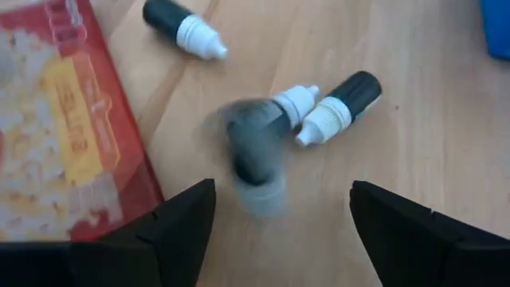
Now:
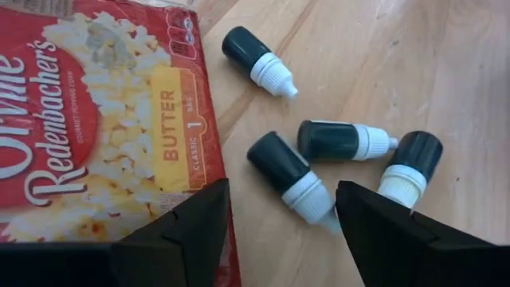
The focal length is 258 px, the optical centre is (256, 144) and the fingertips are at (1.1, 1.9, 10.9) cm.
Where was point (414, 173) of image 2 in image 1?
[339, 104]
